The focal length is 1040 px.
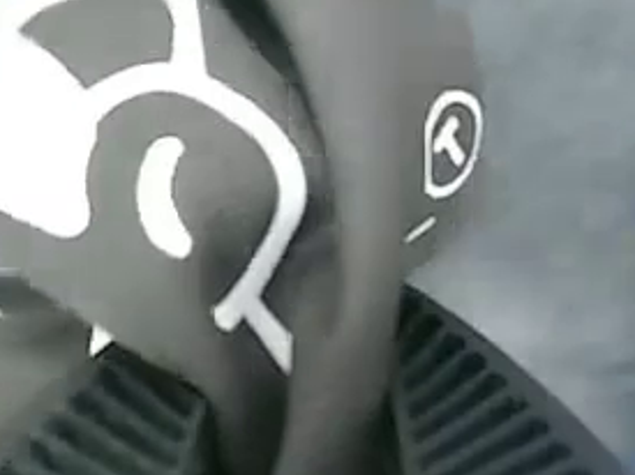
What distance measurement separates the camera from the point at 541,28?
0.750 feet

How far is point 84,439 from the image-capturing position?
0.329 ft

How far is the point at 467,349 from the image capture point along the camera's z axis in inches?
4.51

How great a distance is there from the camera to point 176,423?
10.4 centimetres

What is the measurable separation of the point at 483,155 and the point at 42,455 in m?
0.155

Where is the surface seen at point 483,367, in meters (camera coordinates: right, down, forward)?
(0.018, 0.014, 0.114)

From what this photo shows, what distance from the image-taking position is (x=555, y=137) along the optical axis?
0.235 m

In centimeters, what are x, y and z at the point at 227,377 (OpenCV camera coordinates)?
(-1.0, 1.5, 11.5)

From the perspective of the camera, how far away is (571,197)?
0.783 feet

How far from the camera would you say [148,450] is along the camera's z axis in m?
0.101

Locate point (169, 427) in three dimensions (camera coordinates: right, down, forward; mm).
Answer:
(-14, 18, 105)

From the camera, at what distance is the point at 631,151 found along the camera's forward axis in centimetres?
23.7

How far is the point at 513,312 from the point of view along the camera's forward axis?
24.4 cm
